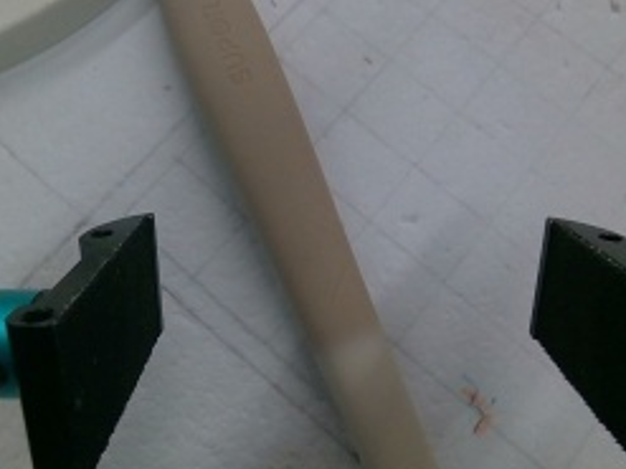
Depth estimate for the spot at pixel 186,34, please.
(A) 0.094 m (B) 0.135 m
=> B
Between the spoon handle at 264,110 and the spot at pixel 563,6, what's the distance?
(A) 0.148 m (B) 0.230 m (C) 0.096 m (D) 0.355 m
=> C
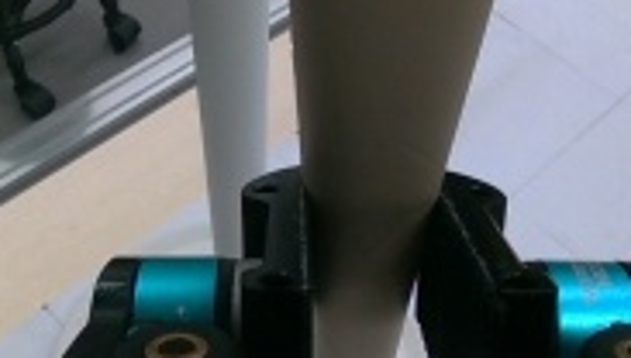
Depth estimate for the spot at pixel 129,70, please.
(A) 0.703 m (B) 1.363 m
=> B
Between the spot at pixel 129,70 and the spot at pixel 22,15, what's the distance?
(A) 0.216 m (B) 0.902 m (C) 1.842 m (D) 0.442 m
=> A
